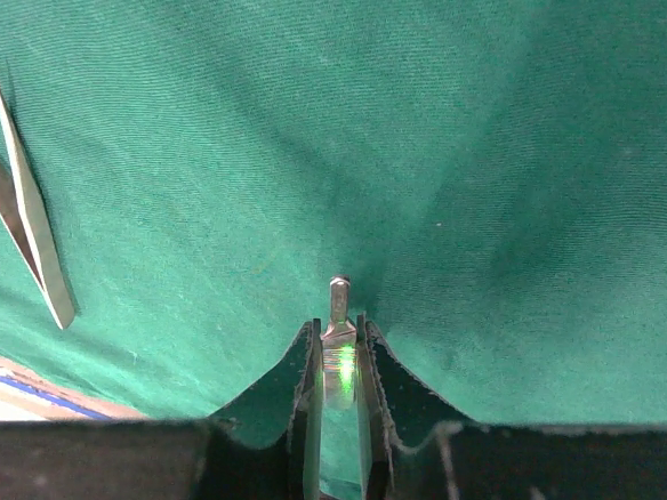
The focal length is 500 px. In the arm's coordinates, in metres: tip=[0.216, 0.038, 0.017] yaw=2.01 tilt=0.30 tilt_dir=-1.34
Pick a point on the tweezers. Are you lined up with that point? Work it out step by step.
Tweezers: at (14, 191)
Going straight down, the gripper lands at: (350, 305)
Offset right in the picture ≈ -0.116 m
Offset up in the picture ≈ 0.020 m
Picture right, in the arm's axes = (cos(yaw), sin(yaw)) = (cos(2.01), sin(2.01)) = (-0.425, 0.905)
Picture up, in the arm's axes = (-sin(yaw), cos(yaw)) = (-0.905, -0.425)
Move = offset right × picture right + offset up × picture up = -0.116 × (-0.425, 0.905) + 0.020 × (-0.905, -0.425) = (0.031, -0.113) m
New position = tip + move = (0.216, 0.038) + (0.031, -0.113) = (0.247, -0.075) m
Distance to move = √(0.031² + (-0.113)²) = 0.117 m
Lined up (within 0.02 m)? 0.117 ≥ 0.02, so no
